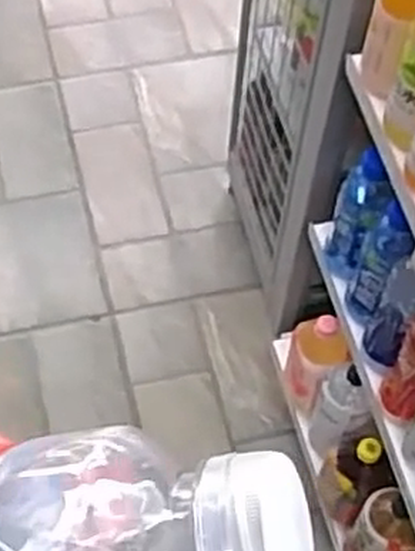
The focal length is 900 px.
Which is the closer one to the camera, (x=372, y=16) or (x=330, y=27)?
(x=372, y=16)

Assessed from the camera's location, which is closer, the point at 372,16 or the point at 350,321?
the point at 372,16

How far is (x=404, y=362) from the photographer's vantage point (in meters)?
1.047

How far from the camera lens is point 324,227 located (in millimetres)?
1269

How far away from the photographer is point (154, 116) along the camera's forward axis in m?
1.967

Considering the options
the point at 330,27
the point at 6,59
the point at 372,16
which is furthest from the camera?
the point at 6,59

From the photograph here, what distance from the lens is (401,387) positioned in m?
1.075

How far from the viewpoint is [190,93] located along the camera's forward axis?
6.577 ft

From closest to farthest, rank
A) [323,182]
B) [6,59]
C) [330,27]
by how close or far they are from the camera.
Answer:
[330,27] → [323,182] → [6,59]

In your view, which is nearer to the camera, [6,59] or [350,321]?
[350,321]

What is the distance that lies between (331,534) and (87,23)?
1282 mm

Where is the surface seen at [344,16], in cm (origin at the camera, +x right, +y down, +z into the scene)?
(15.9, -29.7, 109.9)

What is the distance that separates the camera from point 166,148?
1922 mm

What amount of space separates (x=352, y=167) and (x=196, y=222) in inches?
30.43

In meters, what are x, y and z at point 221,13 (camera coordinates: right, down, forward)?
(0.031, -0.569, 2.076)

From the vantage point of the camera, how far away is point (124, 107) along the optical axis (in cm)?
196.7

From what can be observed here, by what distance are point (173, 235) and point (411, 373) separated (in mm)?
841

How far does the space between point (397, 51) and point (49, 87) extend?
1.189 meters

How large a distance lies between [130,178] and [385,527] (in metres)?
0.950

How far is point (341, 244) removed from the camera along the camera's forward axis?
3.948 feet

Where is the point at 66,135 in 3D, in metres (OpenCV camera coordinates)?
(-0.291, -0.283, 1.905)

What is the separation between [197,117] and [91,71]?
10.02 inches

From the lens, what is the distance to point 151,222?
181.9 cm
